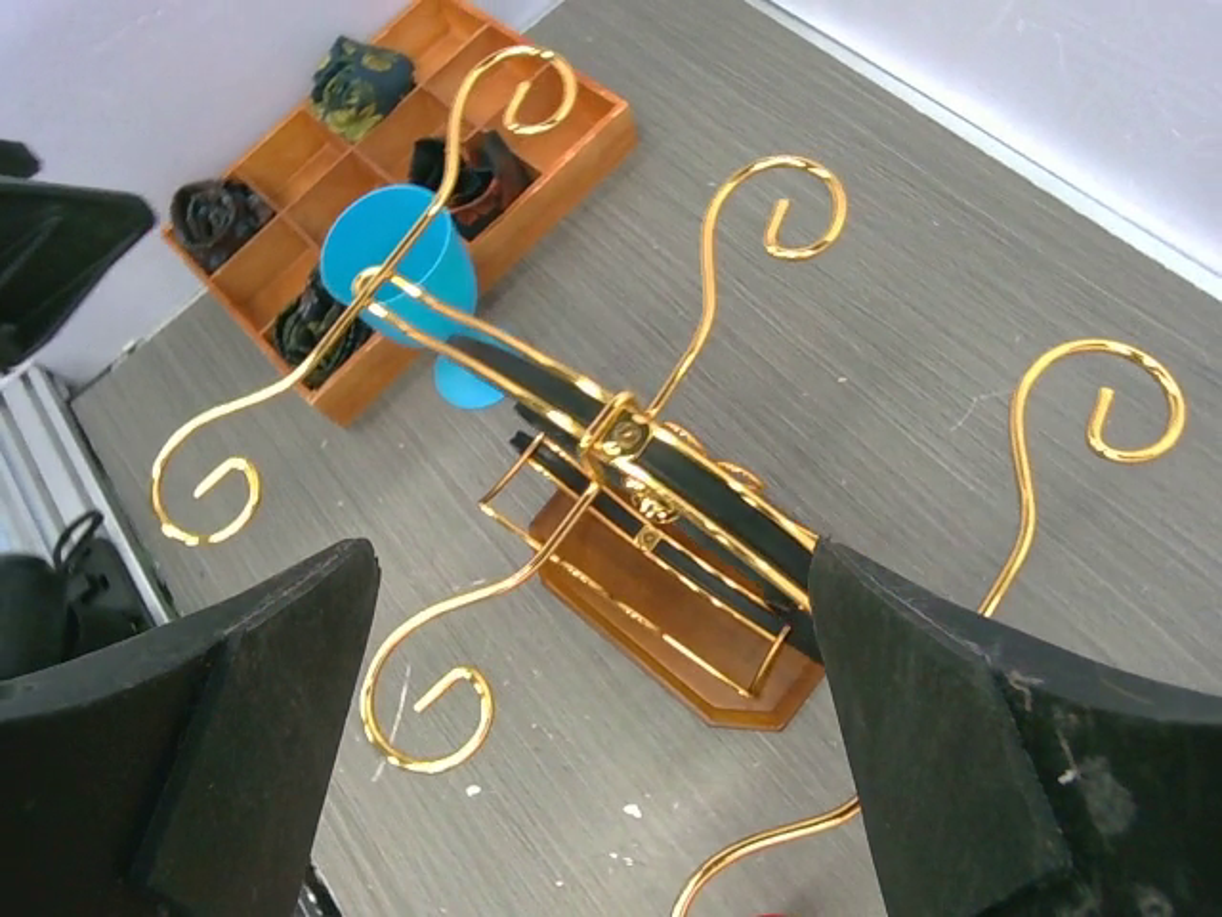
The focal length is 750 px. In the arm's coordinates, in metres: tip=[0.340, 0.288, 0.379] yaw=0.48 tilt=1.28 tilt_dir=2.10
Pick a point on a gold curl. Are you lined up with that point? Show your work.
Gold curl: pixel (371, 277)
Going straight down, the gripper lands at: (703, 710)
Error right in the image ≈ -0.108 m
Error up in the image ≈ 0.146 m
Image right, in the arm's axes = (cos(yaw), sin(yaw)) = (cos(0.48), sin(0.48)) = (0.887, 0.462)
Image up, in the arm's axes = (-sin(yaw), cos(yaw)) = (-0.462, 0.887)
Move = error right · image right + error up · image up = -0.108 · (0.887, 0.462) + 0.146 · (-0.462, 0.887) = (-0.163, 0.080) m
Goal = tip + move = (0.340, 0.288) + (-0.163, 0.080) = (0.177, 0.368) m
Distance to move = √((-0.163)² + 0.080²) = 0.182 m
Lined up (within 0.02 m)? 0.182 ≥ 0.02, so no
